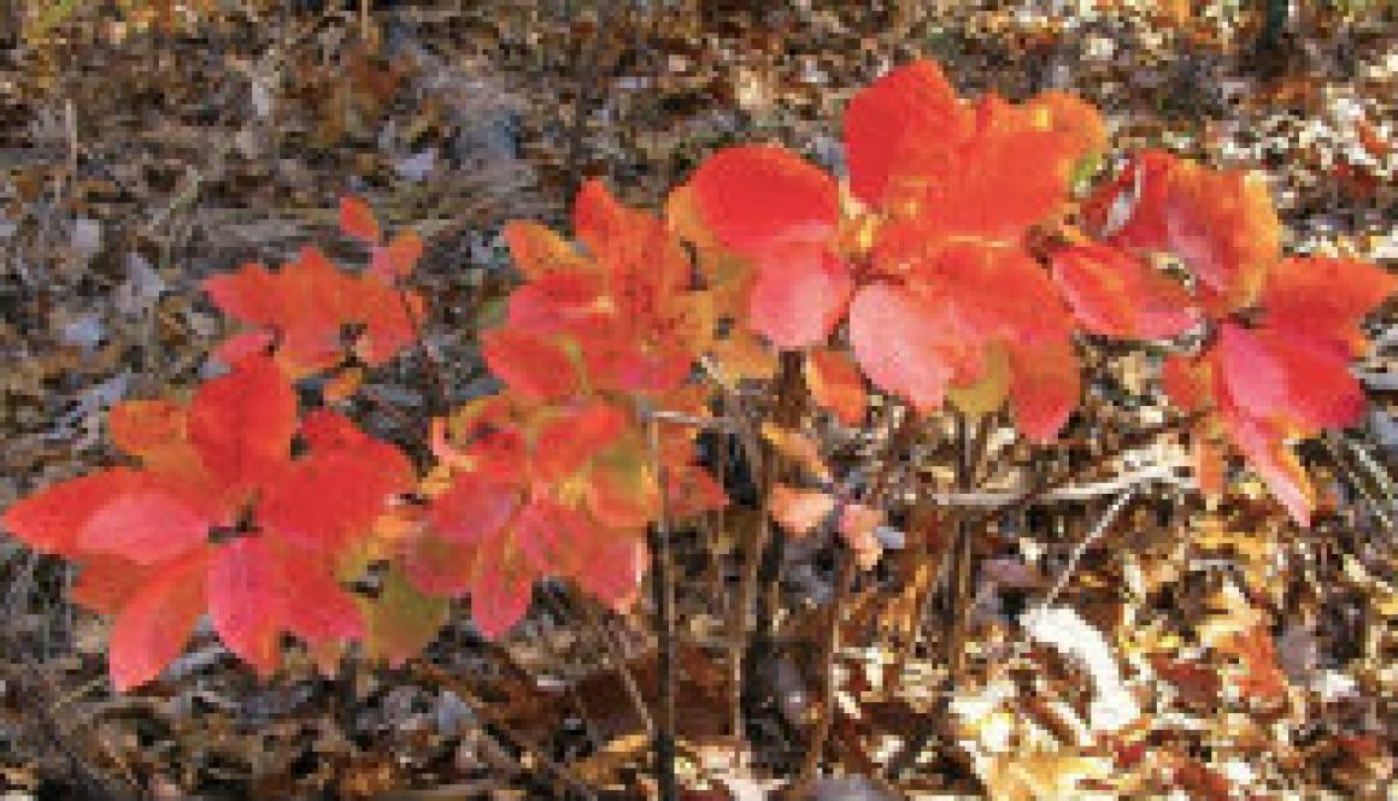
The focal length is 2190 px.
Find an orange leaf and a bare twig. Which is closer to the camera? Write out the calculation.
Orange leaf: pixel (900, 130), depth ≈ 71.2 cm
Bare twig: pixel (1065, 489), depth ≈ 107.4 cm
Comparison: 71.2 < 107.4
Answer: orange leaf
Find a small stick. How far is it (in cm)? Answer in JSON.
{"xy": [1086, 545], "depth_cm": 112.4}
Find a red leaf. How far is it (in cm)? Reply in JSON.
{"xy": [1287, 380], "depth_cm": 74.7}
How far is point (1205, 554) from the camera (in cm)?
130.2
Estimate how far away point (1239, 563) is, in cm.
129.9
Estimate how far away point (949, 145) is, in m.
0.716
